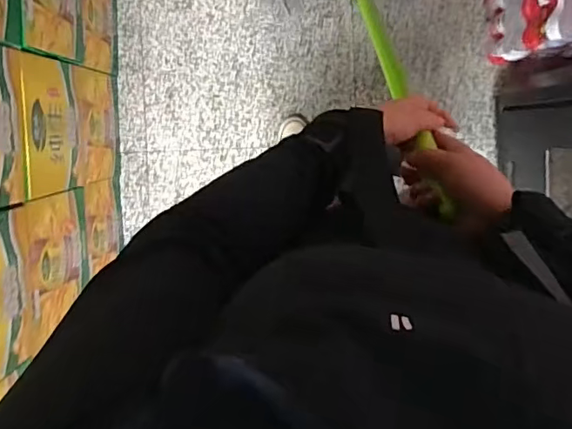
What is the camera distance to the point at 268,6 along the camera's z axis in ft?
4.484

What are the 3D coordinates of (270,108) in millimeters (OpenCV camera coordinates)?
(-49, -310, 1422)

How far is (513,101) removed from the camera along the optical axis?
1246mm

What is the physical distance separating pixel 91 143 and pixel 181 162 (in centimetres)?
28.4

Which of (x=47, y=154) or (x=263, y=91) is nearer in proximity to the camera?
(x=47, y=154)

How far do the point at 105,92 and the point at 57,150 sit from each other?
339 mm

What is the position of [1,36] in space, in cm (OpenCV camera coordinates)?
(-51.1, -32.0, 82.0)

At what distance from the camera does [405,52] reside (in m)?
1.389

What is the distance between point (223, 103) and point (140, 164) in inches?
11.99

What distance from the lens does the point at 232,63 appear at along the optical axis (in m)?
1.396

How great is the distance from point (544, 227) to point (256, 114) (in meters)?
1.086

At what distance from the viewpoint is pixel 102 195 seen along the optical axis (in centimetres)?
129.8

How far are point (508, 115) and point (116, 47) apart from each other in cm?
106.4

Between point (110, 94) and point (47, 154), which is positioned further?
point (110, 94)

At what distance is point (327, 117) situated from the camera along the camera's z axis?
1.654ft

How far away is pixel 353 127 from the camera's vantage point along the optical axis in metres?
0.489

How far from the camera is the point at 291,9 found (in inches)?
53.88

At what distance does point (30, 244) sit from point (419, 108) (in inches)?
30.65

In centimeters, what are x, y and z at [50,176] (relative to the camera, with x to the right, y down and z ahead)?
(-49.9, -8.3, 101.3)

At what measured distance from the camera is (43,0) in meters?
0.955
